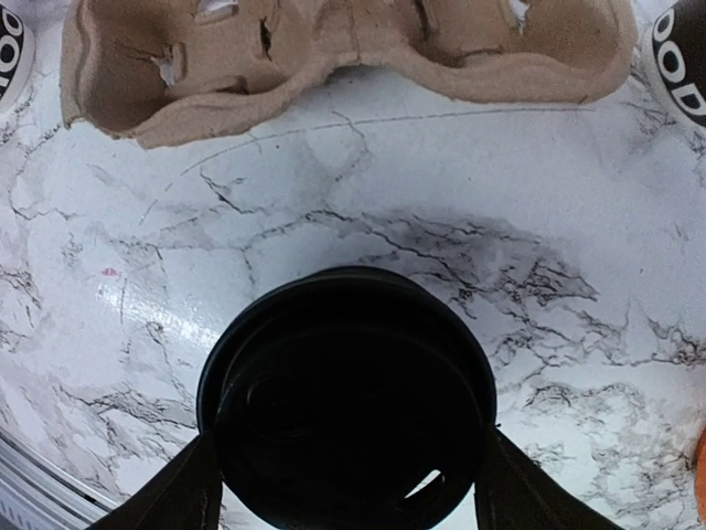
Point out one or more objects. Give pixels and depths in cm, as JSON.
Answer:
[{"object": "flat round black lid", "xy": [348, 409], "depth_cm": 8.8}, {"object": "brown cardboard cup carrier", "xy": [332, 45], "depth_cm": 11.0}]

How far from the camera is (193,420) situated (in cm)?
16.2

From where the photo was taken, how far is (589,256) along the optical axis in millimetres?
148

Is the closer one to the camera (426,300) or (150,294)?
(426,300)

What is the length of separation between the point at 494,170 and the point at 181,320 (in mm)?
148

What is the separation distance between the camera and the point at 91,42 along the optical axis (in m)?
0.10

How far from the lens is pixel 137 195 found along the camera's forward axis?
0.496 ft

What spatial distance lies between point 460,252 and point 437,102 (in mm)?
62

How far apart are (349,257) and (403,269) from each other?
0.02 m

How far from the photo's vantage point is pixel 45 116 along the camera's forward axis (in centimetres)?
14.9

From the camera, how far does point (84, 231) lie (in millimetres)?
154

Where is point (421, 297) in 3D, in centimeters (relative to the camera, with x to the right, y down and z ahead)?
(2.0, 0.9, 9.7)

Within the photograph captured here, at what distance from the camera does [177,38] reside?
0.14 metres

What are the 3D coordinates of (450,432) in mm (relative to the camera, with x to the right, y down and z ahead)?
(27, 43, 87)

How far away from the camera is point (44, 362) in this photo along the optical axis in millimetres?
163

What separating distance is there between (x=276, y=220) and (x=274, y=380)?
0.256 feet

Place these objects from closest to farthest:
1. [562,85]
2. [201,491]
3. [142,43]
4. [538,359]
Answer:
1. [201,491]
2. [562,85]
3. [142,43]
4. [538,359]

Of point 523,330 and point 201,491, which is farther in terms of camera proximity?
point 523,330
